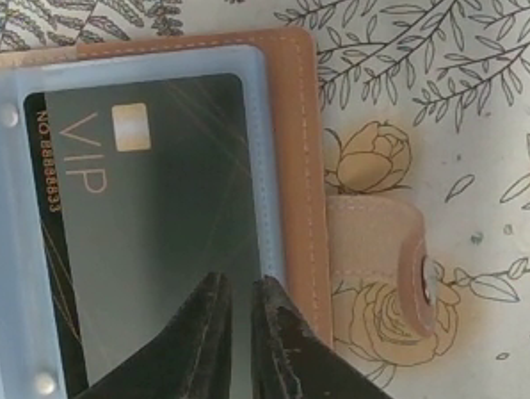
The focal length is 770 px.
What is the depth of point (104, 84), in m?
0.182
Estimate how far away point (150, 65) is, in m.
0.180
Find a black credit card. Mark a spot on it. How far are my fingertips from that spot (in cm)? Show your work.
Where the fingertips would meet: at (239, 296), depth ≈ 14.9 cm
Black credit card: at (134, 143), depth ≈ 18.4 cm
Forward = object depth − fingertip depth = 18.4 − 14.9 = 3.5 cm
Right of the fingertips ≈ -2.5 cm
Down from the fingertips ≈ -3.2 cm
Total distance = √(forward² + right² + down²) = √(3.5² + (-2.5)² + (-3.2)²) = 5.4 cm
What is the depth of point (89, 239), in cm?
19.0
